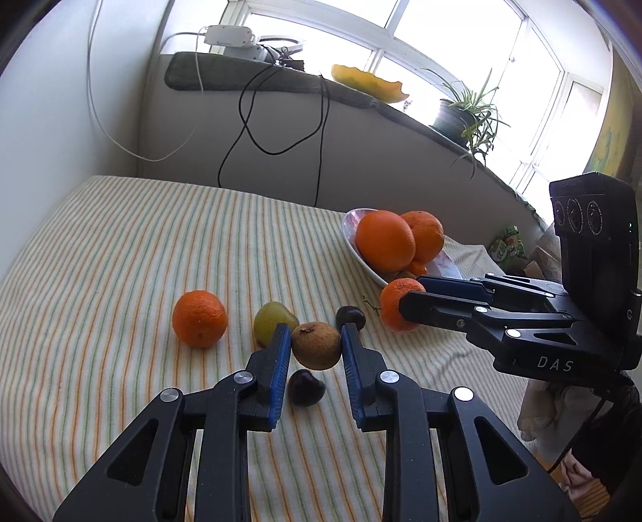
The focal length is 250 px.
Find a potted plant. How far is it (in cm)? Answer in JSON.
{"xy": [466, 118], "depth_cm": 45.5}
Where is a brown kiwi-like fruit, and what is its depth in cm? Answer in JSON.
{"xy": [315, 341], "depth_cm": 11.4}
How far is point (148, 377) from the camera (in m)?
0.119
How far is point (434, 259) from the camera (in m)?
0.328
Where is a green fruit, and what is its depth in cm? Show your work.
Pixel: (273, 312)
Edge pixels: (253, 332), (289, 311)
Size in pixels = sqrt((289 - 253)**2 + (332 - 311)**2) = 42 px
Actual size ~ 2.9 cm
Depth = focal length * actual size / size in pixels = 250 * 2.9 / 42 = 17.3 cm
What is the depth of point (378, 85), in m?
0.416
